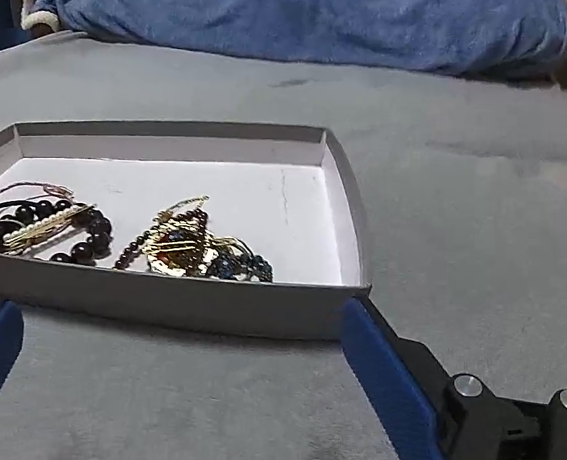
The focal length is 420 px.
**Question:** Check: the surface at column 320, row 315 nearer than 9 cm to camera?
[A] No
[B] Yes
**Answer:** [A] No

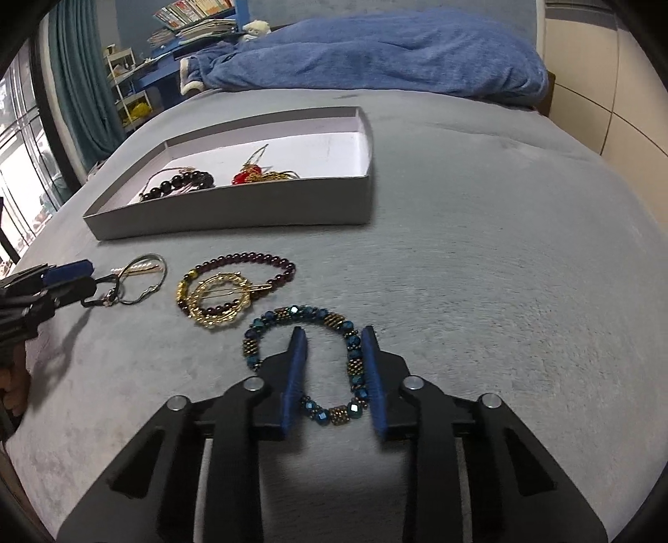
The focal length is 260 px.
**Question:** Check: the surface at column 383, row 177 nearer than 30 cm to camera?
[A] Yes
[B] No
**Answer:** [A] Yes

